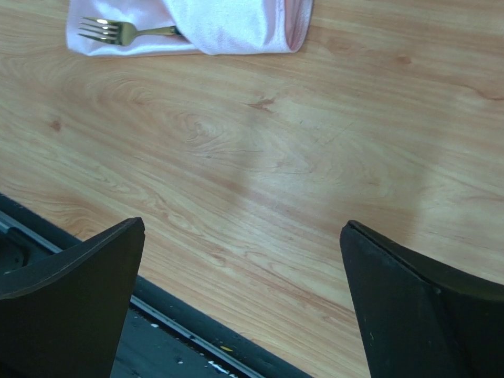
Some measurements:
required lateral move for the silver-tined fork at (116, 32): Left.
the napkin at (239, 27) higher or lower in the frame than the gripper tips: Higher.
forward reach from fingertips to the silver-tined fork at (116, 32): 25.2 cm.
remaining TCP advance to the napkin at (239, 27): 19.4 cm.
